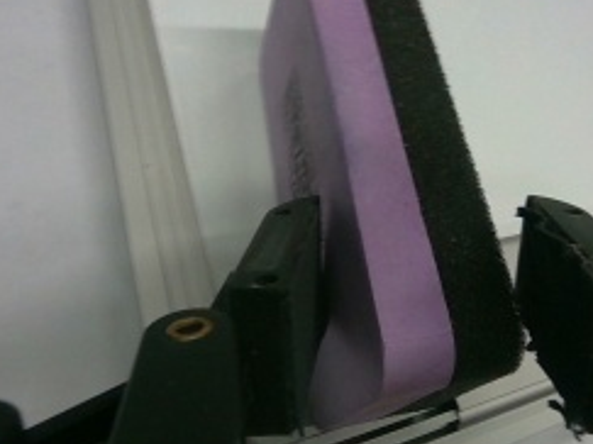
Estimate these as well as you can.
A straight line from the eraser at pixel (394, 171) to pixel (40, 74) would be 119mm long.
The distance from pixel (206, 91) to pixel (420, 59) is 79mm.
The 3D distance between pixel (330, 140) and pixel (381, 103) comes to 12mm.
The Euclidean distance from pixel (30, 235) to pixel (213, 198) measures 45mm.
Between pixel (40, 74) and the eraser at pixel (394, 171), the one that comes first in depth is the eraser at pixel (394, 171).
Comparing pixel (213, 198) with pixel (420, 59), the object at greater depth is pixel (213, 198).
